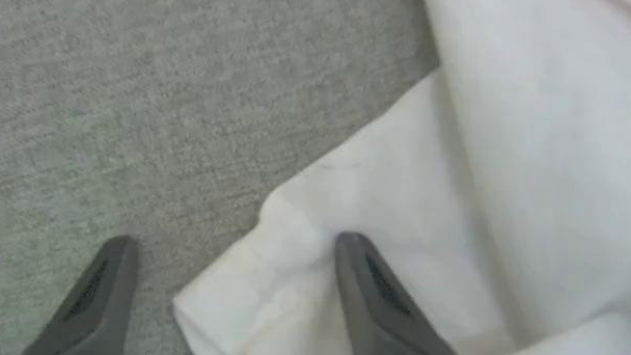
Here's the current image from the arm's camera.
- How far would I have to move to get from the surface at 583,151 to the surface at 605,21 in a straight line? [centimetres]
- Best guess: 2.4 centimeters.
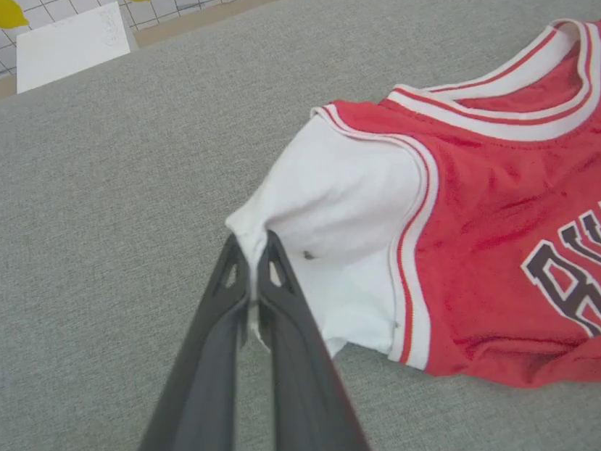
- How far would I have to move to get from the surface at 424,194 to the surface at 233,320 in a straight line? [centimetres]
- Best guess: 13.3 centimeters.
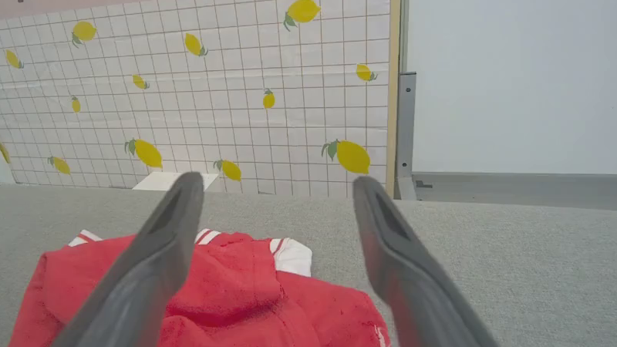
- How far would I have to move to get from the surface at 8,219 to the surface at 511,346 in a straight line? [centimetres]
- Best guess: 56.3 centimeters.
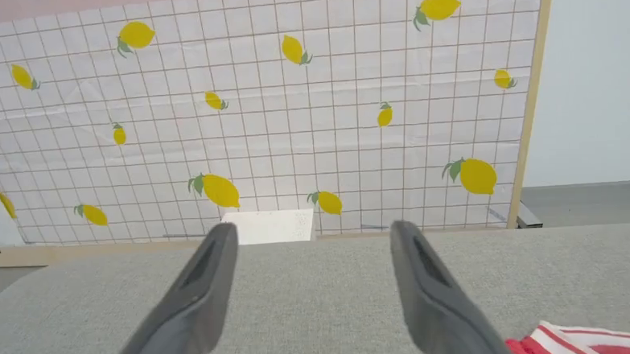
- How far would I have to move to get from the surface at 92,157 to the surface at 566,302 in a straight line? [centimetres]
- Best guess: 95.4 centimeters.
